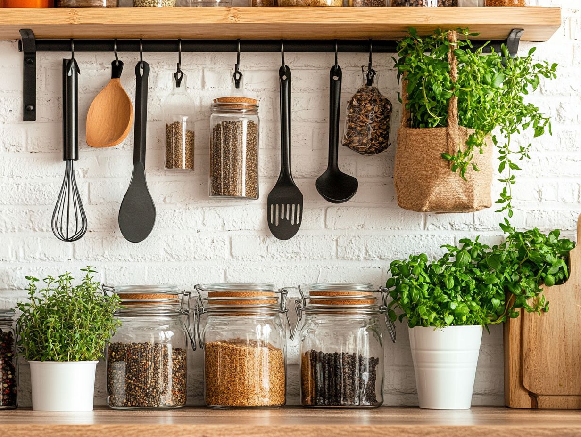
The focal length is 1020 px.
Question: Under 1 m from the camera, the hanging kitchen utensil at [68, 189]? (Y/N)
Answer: N

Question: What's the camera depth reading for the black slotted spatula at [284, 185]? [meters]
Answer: 1.54

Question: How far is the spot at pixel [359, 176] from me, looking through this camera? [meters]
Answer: 1.56

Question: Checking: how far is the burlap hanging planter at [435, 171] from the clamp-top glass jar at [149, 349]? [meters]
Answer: 0.47

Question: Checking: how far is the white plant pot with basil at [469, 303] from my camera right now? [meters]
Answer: 1.44

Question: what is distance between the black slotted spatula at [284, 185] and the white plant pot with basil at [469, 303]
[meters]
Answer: 0.33

